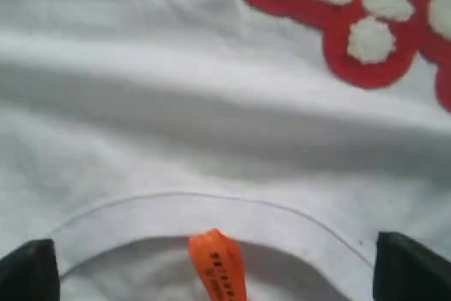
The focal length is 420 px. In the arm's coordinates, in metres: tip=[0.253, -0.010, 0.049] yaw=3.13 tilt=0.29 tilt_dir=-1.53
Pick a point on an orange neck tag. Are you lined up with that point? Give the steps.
Orange neck tag: pixel (221, 277)
Where the gripper would land: (216, 215)
Gap right in the image ≈ 0.002 m
Gap up in the image ≈ -0.027 m
Image right, in the arm's axes = (cos(yaw), sin(yaw)) = (cos(3.13), sin(3.13)) = (-1.000, 0.012)
Image up, in the arm's axes = (-sin(yaw), cos(yaw)) = (-0.012, -1.000)
Move = gap right × image right + gap up × image up = 0.002 × (-1.000, 0.012) + (-0.027) × (-0.012, -1.000) = (-0.002, 0.027) m
Target = tip + move = (0.253, -0.010) + (-0.002, 0.027) = (0.251, 0.017) m
Length of the move = √((-0.002)² + 0.027²) = 0.027 m
Lined up (within 0.02 m)? 0.027 ≥ 0.02, so no
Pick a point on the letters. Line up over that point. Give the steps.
Letters: pixel (367, 10)
Where the gripper would land: (216, 215)
Gap right in the image ≈ 0.064 m
Gap up in the image ≈ 0.088 m
Image right, in the arm's axes = (cos(yaw), sin(yaw)) = (cos(3.13), sin(3.13)) = (-1.000, 0.012)
Image up, in the arm's axes = (-sin(yaw), cos(yaw)) = (-0.012, -1.000)
Move = gap right × image right + gap up × image up = 0.064 × (-1.000, 0.012) + 0.088 × (-0.012, -1.000) = (-0.065, -0.087) m
Target = tip + move = (0.253, -0.010) + (-0.065, -0.087) = (0.188, -0.097) m
Length of the move = √((-0.065)² + (-0.087)²) = 0.109 m
Lined up already (within 0.02 m)? 0.109 ≥ 0.02, so no
